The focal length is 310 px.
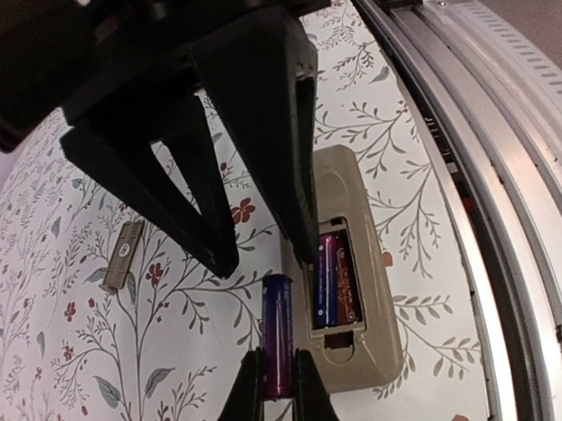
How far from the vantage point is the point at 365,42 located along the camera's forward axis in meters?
0.260

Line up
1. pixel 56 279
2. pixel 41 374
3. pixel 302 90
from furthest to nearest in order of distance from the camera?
pixel 56 279 → pixel 41 374 → pixel 302 90

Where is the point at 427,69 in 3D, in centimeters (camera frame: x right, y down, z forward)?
(11.9, -11.4, 21.3)

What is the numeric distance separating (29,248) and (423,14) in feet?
1.698

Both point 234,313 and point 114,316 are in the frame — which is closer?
point 234,313

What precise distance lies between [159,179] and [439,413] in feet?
0.476

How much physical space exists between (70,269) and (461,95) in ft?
1.148

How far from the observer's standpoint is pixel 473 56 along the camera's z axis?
0.663 ft

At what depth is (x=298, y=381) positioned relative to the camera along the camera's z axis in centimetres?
7.4

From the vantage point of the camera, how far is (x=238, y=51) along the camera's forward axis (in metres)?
0.061

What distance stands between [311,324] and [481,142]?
15.3 centimetres

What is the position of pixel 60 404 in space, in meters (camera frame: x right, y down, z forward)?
(-0.164, 0.146, 0.158)

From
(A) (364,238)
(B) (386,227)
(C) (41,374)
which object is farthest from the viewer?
(C) (41,374)

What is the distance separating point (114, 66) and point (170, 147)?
0.211 ft

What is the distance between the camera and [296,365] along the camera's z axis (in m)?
0.083

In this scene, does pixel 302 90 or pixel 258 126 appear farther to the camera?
pixel 302 90

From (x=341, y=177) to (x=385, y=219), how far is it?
0.109 ft

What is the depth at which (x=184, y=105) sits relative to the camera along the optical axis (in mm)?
119

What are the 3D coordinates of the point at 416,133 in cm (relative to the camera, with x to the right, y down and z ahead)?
(8.8, -5.0, 18.3)

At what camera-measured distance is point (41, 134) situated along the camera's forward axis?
509mm

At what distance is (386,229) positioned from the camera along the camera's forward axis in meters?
0.157

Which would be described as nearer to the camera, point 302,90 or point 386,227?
point 302,90

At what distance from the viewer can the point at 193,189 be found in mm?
127
